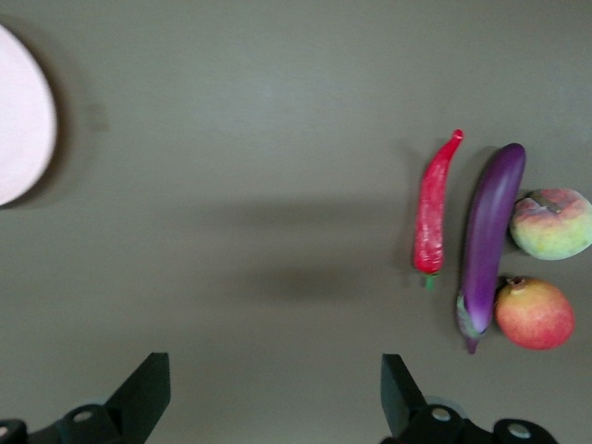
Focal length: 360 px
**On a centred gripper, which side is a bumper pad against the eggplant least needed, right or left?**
Left.

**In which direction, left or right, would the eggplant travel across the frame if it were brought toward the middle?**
Left.

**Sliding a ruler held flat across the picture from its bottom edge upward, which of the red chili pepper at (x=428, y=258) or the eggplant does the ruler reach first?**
The red chili pepper.

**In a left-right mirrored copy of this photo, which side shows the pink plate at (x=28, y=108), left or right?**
Right.

